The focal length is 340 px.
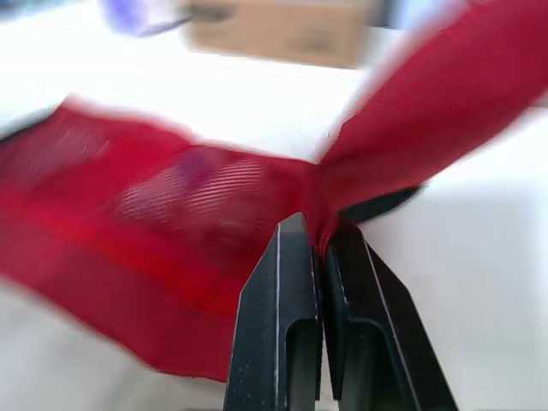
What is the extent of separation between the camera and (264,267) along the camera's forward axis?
6.6cm

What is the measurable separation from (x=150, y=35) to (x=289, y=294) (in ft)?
1.870

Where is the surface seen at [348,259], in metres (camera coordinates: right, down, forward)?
(0.014, 0.011, 0.066)

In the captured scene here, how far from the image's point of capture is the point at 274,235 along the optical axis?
2.85 inches

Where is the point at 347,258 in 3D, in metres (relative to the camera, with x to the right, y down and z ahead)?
(0.014, 0.010, 0.066)

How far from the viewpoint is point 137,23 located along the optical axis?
1.683ft

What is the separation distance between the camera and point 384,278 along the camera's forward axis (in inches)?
2.51

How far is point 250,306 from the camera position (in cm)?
6.1

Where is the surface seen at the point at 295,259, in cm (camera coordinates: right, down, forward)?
(0.4, 1.1, 6.6)

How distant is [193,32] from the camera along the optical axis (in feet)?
1.491

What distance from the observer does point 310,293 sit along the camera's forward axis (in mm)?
61

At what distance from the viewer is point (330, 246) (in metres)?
0.068

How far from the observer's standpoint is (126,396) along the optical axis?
0.472 feet
